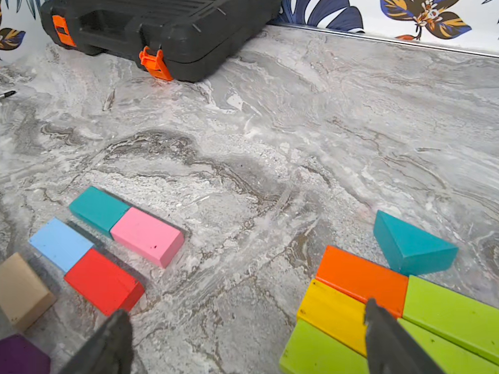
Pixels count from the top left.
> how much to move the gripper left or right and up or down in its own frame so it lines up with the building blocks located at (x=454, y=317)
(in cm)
right: 13.2 cm, down: 10.7 cm
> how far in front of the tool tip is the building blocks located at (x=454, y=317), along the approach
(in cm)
approximately 8.4 cm
